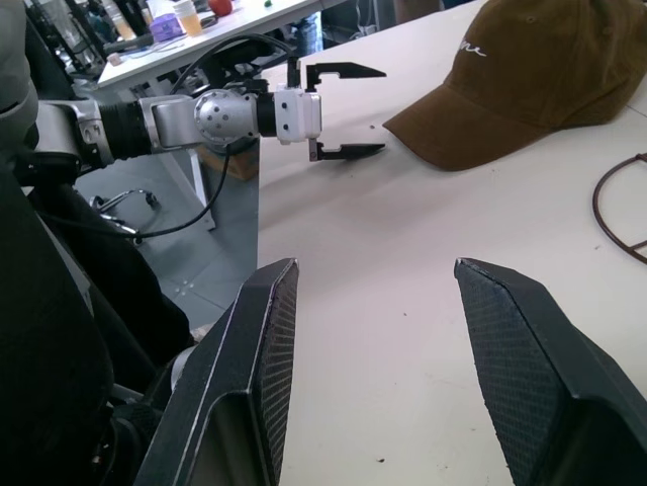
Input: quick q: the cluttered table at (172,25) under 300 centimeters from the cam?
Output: yes
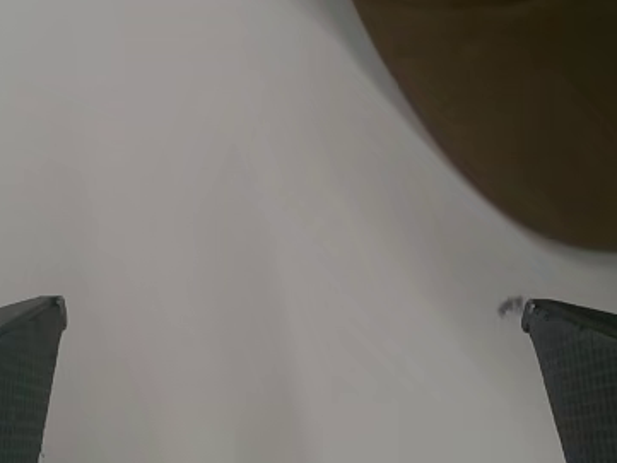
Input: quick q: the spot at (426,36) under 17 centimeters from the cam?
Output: no
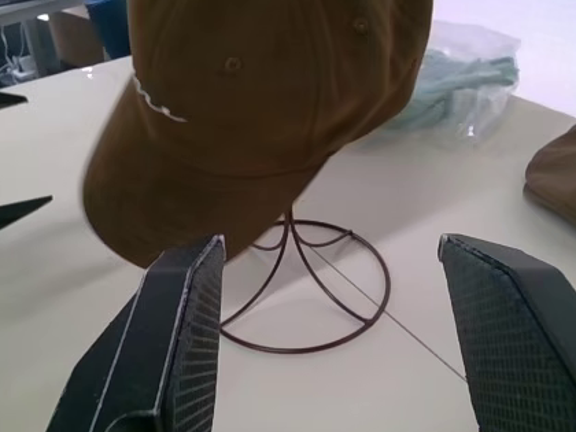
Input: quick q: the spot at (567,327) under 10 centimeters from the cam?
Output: yes
